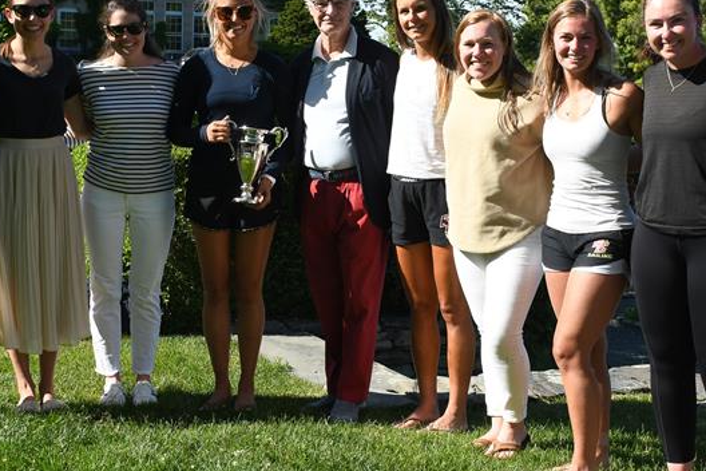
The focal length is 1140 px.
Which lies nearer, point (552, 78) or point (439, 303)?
point (552, 78)

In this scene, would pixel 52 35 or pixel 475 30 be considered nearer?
pixel 475 30

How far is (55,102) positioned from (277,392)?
2.14 m

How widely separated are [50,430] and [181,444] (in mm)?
668

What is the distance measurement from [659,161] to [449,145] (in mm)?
1226

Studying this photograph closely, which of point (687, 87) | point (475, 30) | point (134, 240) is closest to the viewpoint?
point (687, 87)

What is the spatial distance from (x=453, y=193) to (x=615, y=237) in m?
0.92

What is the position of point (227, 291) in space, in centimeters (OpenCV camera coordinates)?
(-67, 30, 611)

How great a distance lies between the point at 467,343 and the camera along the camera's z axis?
18.7 feet

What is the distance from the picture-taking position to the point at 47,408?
579 centimetres

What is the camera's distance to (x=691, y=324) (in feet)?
14.5

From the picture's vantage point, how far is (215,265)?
5.95 m

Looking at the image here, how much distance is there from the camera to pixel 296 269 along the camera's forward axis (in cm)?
904

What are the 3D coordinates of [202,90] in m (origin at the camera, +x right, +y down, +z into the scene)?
(-0.77, -0.74, 5.80)

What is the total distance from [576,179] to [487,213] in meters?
0.56

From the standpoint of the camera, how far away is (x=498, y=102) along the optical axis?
511cm

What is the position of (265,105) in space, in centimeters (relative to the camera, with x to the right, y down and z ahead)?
(-44, -66, 577)

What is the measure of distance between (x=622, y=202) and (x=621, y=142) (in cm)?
25

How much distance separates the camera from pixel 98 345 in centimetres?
615

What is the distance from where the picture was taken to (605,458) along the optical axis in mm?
5148

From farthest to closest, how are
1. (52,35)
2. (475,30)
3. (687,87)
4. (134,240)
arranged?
(52,35) > (134,240) > (475,30) > (687,87)

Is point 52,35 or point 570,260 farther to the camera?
point 52,35

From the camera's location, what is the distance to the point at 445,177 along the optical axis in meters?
5.40
